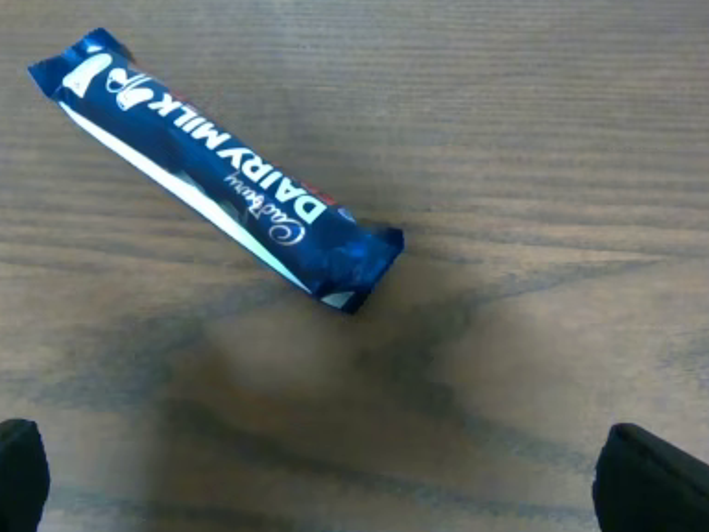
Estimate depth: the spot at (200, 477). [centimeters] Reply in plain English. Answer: The z-distance from the camera to the spot at (200, 477) is 18.3 centimeters.
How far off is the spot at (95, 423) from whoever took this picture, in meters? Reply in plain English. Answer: From the viewpoint of this photo, the spot at (95, 423) is 0.187 meters away.
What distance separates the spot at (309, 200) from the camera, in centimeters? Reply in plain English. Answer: Along the camera's viewing axis, the spot at (309, 200) is 19.2 centimeters out.
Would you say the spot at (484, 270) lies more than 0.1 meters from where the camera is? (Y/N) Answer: Y
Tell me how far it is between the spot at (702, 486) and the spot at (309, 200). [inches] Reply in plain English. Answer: The straight-line distance between the spot at (702, 486) and the spot at (309, 200) is 5.4 inches.
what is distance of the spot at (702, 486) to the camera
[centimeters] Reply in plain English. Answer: The spot at (702, 486) has a depth from the camera of 7.6 centimeters.
